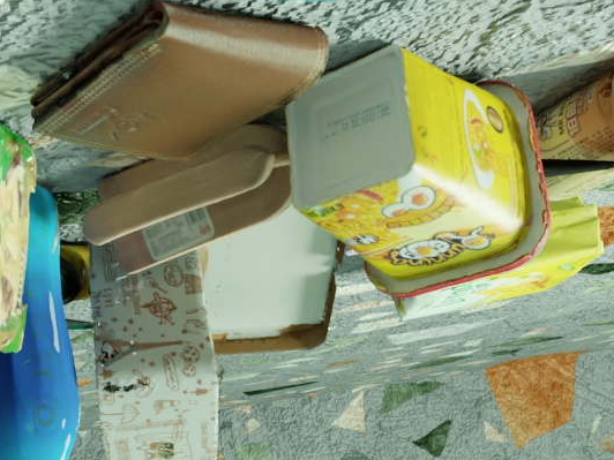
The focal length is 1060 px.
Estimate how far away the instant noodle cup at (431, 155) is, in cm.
58.3
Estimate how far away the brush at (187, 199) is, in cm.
63.6
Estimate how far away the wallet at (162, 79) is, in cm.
51.0
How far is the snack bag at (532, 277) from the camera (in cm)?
98.0
